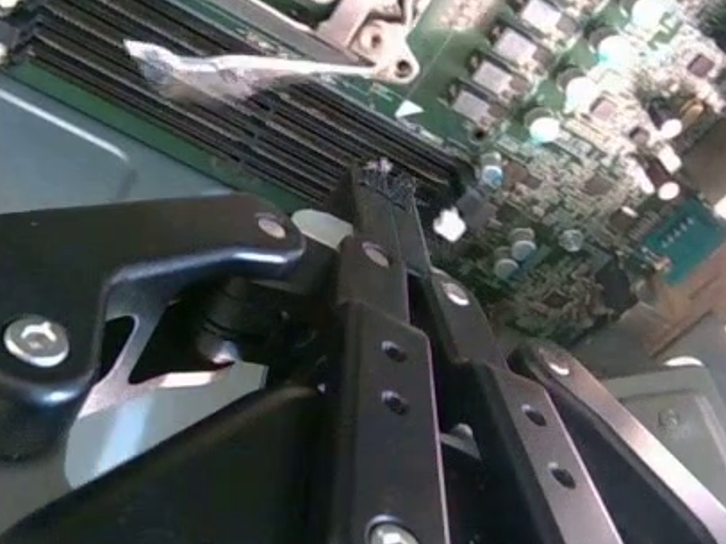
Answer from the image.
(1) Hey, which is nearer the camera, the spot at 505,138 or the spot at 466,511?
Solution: spot at 466,511
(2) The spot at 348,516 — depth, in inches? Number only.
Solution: 2.6
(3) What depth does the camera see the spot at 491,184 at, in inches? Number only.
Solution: 8.9
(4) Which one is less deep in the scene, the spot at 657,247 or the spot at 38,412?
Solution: spot at 38,412
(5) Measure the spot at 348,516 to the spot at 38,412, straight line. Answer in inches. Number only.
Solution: 1.2
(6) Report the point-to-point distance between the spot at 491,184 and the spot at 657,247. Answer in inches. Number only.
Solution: 2.4
